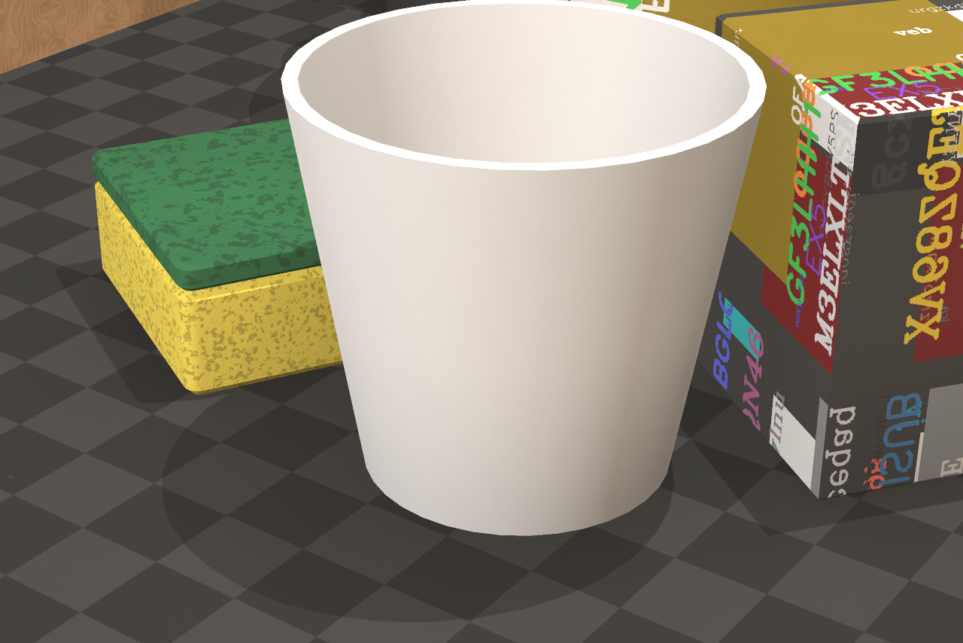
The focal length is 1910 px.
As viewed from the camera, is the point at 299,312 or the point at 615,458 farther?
the point at 299,312

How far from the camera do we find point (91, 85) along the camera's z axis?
56.3 cm

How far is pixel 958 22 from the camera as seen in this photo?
0.38 metres

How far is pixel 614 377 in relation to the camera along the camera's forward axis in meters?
0.34

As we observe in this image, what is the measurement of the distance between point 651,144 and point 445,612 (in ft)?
0.34

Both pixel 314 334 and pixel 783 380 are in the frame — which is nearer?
pixel 783 380

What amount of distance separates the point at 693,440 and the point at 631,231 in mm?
80

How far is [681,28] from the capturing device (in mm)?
370

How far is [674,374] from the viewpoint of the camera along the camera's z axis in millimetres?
351

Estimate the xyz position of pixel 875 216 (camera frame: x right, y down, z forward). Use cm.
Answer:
(7.0, -1.9, 34.0)

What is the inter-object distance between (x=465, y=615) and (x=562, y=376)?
4.5 cm

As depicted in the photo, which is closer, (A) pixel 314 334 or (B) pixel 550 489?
(B) pixel 550 489

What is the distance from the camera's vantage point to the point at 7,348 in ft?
1.38

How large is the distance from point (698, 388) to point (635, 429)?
5.9 centimetres

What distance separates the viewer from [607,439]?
1.140ft

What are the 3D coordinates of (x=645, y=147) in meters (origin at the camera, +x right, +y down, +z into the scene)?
(0.033, -0.035, 0.381)

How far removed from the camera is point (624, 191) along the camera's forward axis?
314 millimetres
